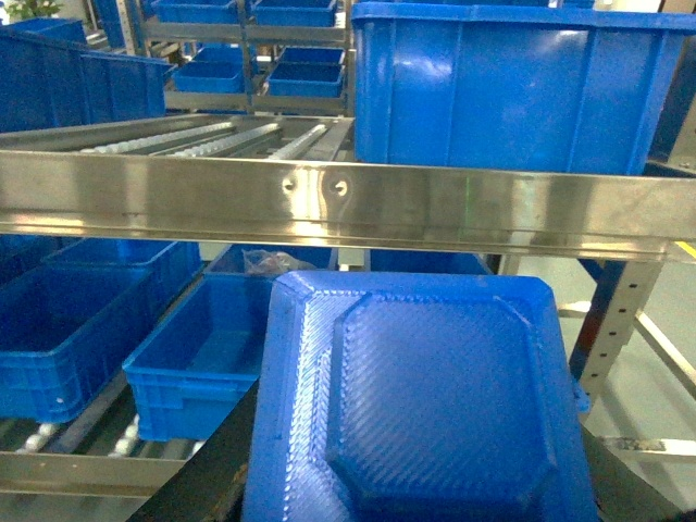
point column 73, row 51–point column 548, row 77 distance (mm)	874
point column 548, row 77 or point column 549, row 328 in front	point column 549, row 328
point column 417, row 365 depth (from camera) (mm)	64
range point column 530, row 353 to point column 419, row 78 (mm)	442
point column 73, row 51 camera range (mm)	844
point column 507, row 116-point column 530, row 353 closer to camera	point column 530, row 353
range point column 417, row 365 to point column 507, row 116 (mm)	460
